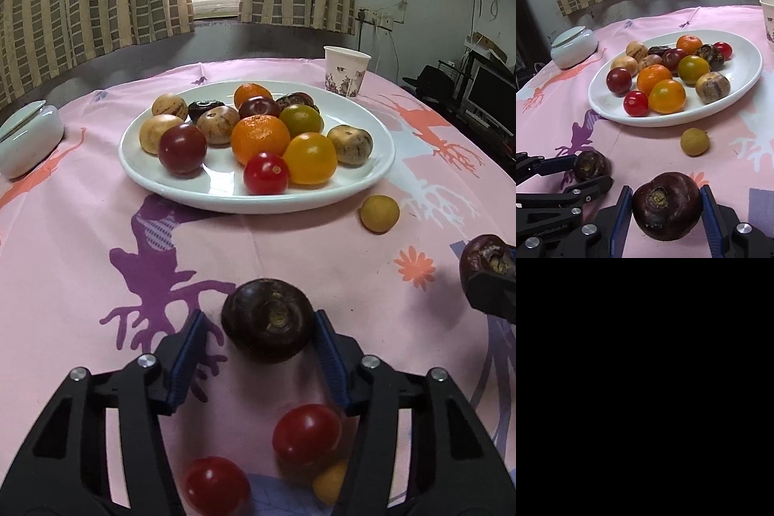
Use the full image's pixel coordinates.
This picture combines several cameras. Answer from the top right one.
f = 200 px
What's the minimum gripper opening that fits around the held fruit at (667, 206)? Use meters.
0.040 meters
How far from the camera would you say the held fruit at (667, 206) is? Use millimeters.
103 millimeters
